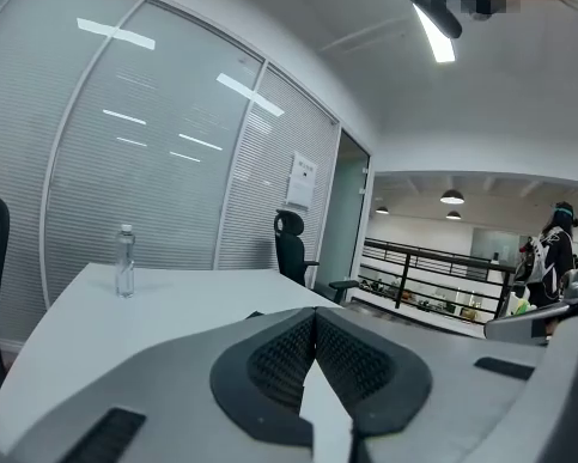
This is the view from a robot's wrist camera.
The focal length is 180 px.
1. the depth at the surface at [445, 296]? No need to be exact.
7 ft
2. How far does the camera sit from the surface at [439, 114]? No need to be exact.
6 ft
3. Let me know the depth of the surface at [408, 135]. No need to be exact.
7 ft
4. Where along the depth axis is the surface at [281, 148], counting from the camera? No need to be exact.
5 ft
5. Which one is farther, camera-wise: the surface at [344, 154] or the surface at [390, 215]?
the surface at [390, 215]
6. Along the viewing direction, how far away is the surface at [391, 209]? No need to be exact.
13 ft
